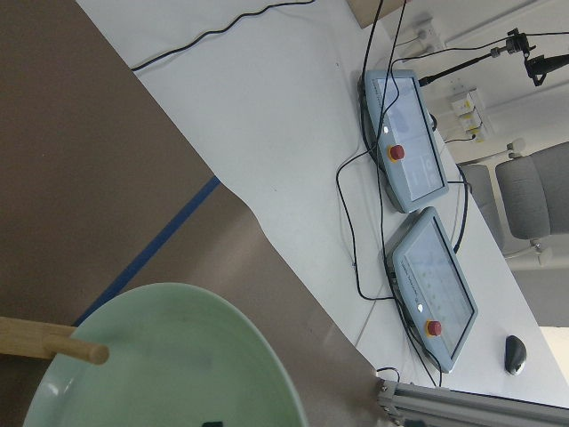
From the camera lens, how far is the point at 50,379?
237 mm

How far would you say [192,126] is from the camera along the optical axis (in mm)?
557

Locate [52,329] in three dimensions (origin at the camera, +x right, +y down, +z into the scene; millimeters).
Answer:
(-139, 68, 246)

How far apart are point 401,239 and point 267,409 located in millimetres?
692

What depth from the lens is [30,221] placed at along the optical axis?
321mm

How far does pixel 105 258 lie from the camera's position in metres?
0.355

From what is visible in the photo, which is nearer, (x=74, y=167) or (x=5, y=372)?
(x=5, y=372)

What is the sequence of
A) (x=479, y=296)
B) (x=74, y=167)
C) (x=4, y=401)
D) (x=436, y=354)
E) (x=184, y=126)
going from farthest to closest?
(x=479, y=296)
(x=436, y=354)
(x=184, y=126)
(x=74, y=167)
(x=4, y=401)

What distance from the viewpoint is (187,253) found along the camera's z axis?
40.8 cm

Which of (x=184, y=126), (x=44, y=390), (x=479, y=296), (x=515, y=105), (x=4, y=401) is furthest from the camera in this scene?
(x=515, y=105)

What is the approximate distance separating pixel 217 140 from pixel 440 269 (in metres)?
0.582

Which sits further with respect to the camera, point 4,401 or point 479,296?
point 479,296

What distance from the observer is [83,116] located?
0.361 metres

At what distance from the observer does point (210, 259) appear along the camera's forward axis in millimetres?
426

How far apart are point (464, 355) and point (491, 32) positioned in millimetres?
1652

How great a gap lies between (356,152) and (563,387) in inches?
49.00

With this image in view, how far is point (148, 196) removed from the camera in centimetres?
39.1

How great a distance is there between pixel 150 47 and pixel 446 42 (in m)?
1.954

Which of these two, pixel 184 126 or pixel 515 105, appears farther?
pixel 515 105

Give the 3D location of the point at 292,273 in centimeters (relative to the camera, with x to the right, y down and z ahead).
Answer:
(0.9, 7.1, 50.2)

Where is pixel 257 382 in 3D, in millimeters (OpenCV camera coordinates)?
(-14, 84, 206)

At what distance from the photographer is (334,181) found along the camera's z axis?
742 mm

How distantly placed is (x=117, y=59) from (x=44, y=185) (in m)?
0.142
